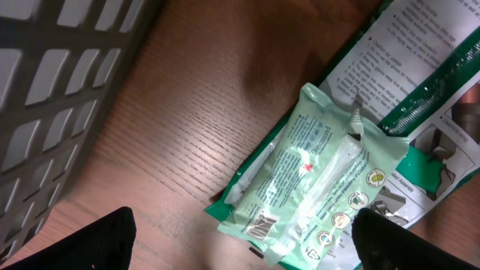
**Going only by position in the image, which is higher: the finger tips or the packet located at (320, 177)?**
The packet located at (320, 177)

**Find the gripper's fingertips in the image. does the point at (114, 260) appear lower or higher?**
Lower

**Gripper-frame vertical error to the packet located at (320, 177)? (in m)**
Down 0.025 m

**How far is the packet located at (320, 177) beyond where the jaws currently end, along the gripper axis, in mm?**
Around 64 mm

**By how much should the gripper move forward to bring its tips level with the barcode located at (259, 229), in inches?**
Around 2.4 in

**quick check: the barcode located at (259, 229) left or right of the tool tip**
Right

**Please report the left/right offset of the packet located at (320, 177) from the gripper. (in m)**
Right 0.054 m

